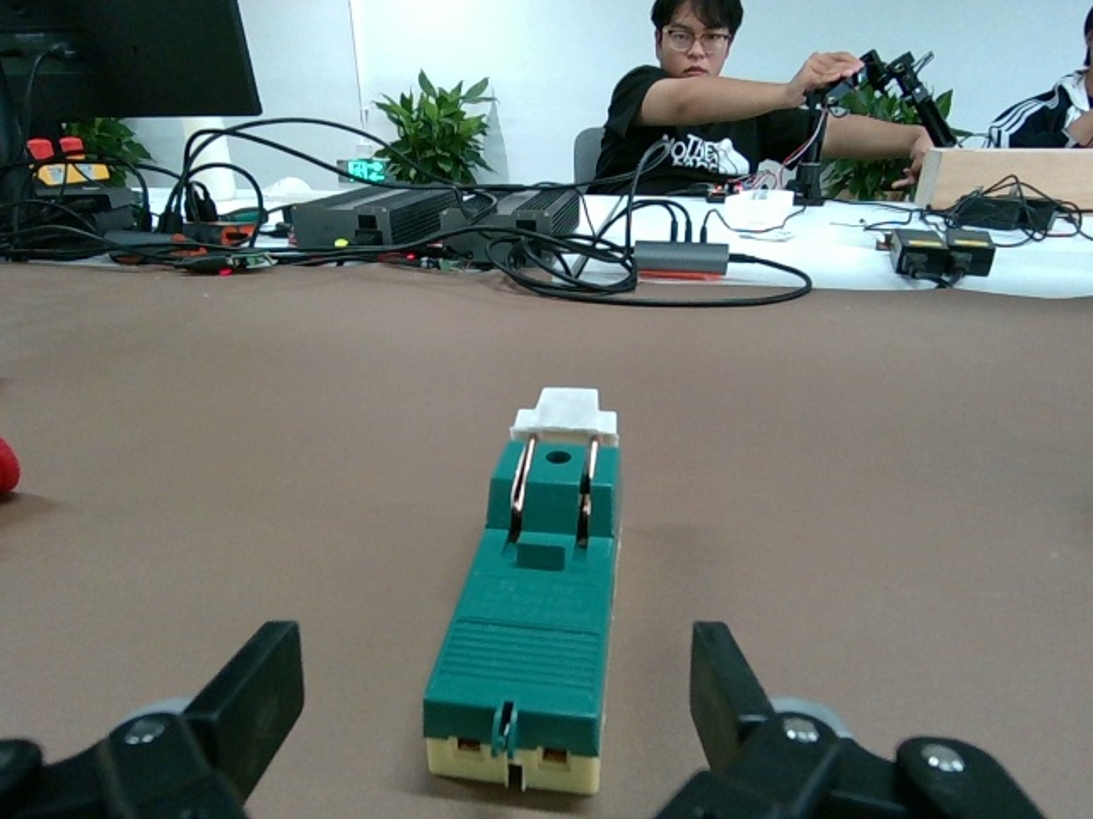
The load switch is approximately 4.4 cm in width.
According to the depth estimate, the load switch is 17.9 cm from the camera.
